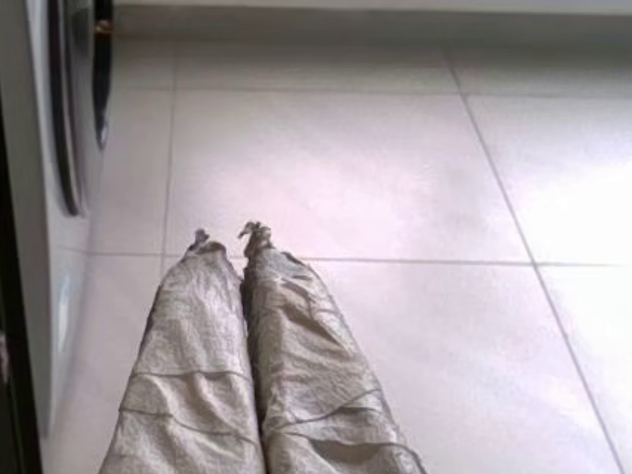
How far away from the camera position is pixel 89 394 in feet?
4.819

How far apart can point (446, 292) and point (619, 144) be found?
0.748m

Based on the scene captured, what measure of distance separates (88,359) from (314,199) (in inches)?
24.72

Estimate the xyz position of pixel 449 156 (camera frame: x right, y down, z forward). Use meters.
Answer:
(0.272, -0.169, 2.168)

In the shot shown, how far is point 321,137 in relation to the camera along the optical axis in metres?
2.206

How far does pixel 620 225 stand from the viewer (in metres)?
1.988

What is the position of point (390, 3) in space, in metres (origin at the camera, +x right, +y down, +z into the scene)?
(0.175, -0.604, 2.647)

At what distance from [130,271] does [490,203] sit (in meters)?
0.743

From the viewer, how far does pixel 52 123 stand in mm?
1071

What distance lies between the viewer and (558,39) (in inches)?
108.97

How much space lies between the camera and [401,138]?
7.277 ft

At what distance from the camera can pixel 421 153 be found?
2172 mm

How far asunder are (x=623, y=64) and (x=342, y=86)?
0.747 m

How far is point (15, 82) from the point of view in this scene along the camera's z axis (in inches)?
37.03

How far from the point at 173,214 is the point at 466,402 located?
2.315 ft

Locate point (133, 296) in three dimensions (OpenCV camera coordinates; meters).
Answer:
(-0.325, 0.105, 1.671)

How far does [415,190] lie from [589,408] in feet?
2.166

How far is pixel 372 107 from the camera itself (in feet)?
7.662
